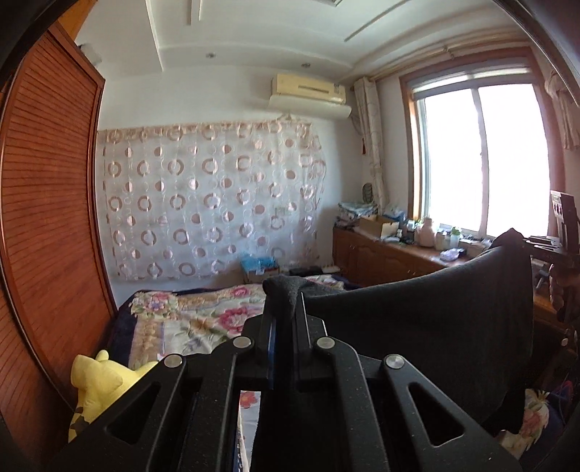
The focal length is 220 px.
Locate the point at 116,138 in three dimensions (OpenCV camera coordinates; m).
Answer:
(-1.548, -0.972, 1.452)

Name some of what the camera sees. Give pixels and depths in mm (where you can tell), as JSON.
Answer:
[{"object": "yellow plush toy", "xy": [97, 381]}, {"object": "black garment", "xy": [428, 326]}, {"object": "floral cover", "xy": [195, 320], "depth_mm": 1070}]

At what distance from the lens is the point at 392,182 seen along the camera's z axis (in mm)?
2039

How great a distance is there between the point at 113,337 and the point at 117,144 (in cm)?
169.6

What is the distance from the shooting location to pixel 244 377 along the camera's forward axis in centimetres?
6.5

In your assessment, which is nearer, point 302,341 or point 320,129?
point 302,341

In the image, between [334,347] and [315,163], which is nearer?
[334,347]

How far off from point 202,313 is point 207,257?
3.108 ft

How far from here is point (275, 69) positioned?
6.041ft

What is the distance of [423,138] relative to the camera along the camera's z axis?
165.0 cm

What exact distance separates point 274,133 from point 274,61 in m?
0.821

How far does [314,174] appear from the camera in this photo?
7.267 feet

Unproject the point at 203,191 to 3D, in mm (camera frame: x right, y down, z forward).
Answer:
(-726, -480, 1881)

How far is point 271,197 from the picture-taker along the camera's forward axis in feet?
6.936

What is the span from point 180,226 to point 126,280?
79.1 cm

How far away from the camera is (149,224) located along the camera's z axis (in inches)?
69.02

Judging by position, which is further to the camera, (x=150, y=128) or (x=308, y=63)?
(x=308, y=63)

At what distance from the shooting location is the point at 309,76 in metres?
1.996
